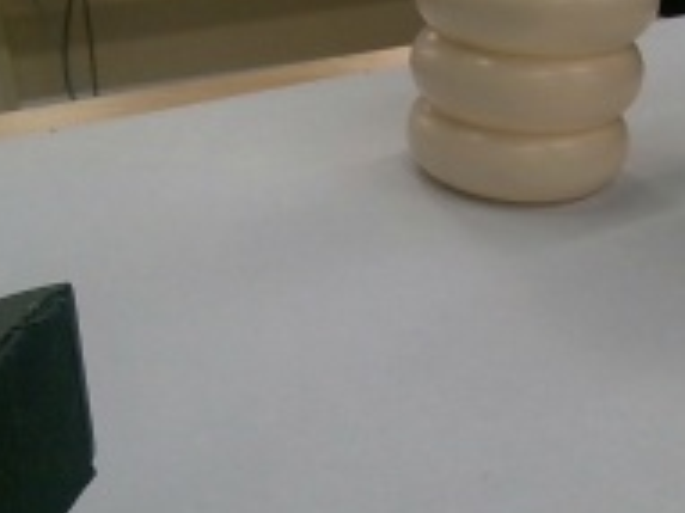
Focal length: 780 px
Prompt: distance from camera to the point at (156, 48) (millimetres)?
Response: Maybe 1603 millimetres.

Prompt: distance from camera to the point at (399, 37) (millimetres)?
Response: Maybe 1837 millimetres.

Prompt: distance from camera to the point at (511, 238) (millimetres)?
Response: Maybe 318 millimetres.

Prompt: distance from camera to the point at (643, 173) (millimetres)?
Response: Maybe 376 millimetres.

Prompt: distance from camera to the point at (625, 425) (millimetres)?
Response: Maybe 220 millimetres.

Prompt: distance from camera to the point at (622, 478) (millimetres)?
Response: Maybe 201 millimetres.

